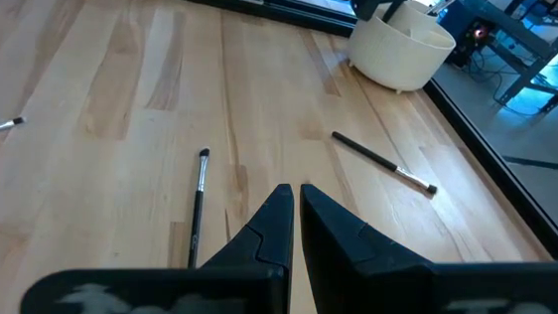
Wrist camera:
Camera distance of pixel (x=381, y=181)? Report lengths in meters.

0.358 metres

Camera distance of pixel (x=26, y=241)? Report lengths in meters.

0.206 metres

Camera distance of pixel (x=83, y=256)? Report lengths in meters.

0.211 metres

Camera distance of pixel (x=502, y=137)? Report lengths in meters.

2.438 metres

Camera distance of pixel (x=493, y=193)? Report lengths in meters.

0.410 metres

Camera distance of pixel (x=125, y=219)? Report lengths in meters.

0.237 metres

